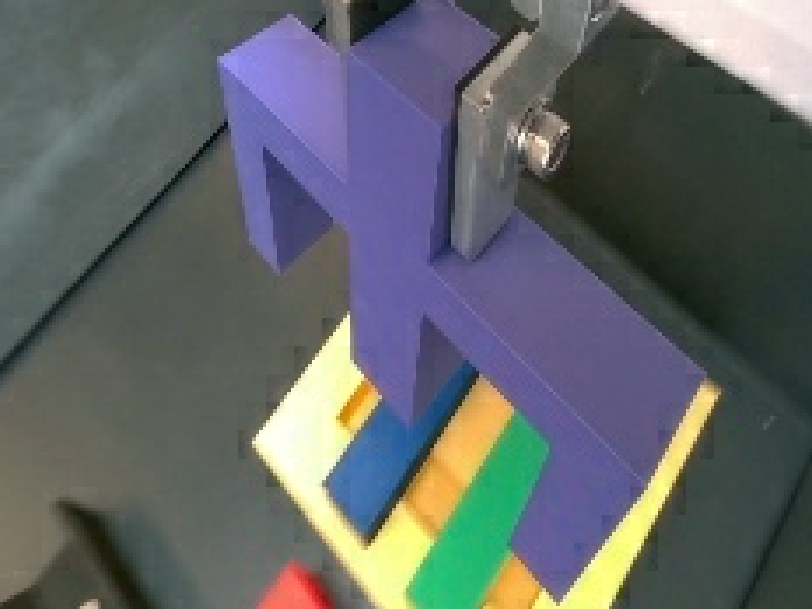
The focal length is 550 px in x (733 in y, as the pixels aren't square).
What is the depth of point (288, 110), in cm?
15.9
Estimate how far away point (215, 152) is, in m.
0.541
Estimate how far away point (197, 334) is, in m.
0.476
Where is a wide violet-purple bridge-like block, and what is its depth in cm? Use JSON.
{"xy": [362, 138], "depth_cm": 13.0}
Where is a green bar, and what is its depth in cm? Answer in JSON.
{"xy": [460, 568], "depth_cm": 32.3}
